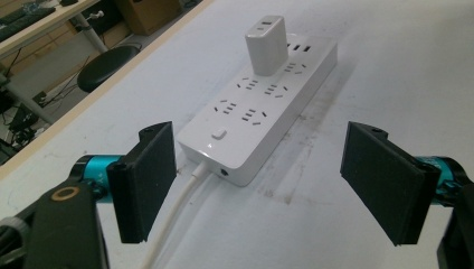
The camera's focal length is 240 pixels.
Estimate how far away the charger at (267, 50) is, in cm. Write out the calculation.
True size: about 6.3 cm
Edge pixels: (263, 17), (271, 75)
Apparent size = sqrt((271 - 263)^2 + (75 - 17)^2) = 59 px
Distance = focal length * true size / apparent size = 240 * 6.3 / 59 = 25.6 cm
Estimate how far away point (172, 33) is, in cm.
53.8
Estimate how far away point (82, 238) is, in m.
0.049
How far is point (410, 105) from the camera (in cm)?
23.9
